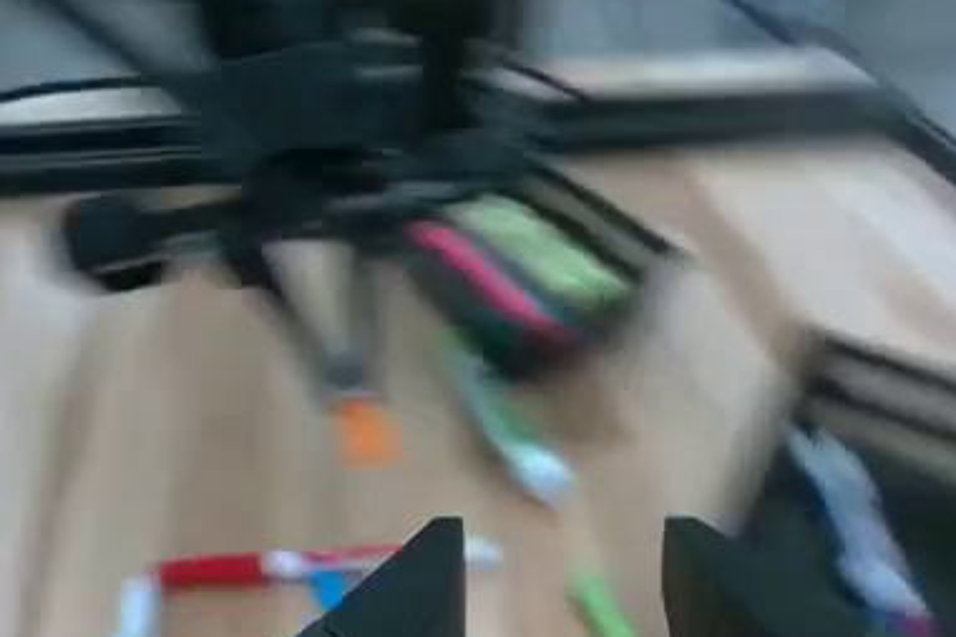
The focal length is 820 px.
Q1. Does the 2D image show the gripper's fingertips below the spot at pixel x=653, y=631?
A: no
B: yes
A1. A

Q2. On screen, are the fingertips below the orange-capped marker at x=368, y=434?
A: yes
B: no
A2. A

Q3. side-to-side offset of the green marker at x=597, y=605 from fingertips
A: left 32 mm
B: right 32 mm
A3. B

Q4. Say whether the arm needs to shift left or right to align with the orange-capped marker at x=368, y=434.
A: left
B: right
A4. A

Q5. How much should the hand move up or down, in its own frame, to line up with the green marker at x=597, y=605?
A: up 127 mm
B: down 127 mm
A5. B

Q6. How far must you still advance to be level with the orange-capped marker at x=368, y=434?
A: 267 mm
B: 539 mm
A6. A

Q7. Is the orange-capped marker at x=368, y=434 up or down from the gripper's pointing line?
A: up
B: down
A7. B

